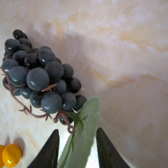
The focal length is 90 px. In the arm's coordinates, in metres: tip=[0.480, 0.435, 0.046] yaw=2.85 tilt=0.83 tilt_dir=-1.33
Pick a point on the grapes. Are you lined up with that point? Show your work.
Grapes: at (40, 75)
Going straight down, the gripper lands at: (86, 127)
Offset right in the picture ≈ -0.012 m
Offset up in the picture ≈ 0.049 m
Picture right, in the arm's axes = (cos(yaw), sin(yaw)) = (cos(2.85), sin(2.85)) = (-0.958, 0.287)
Picture up, in the arm's axes = (-sin(yaw), cos(yaw)) = (-0.287, -0.958)
Move = offset right × picture right + offset up × picture up = -0.012 × (-0.958, 0.287) + 0.049 × (-0.287, -0.958) = (-0.003, -0.050) m
Target = tip + move = (0.480, 0.435) + (-0.003, -0.050) = (0.477, 0.385) m
Distance to move = √((-0.003)² + (-0.050)²) = 0.050 m
Lined up (within 0.02 m)? 0.050 ≥ 0.02, so no
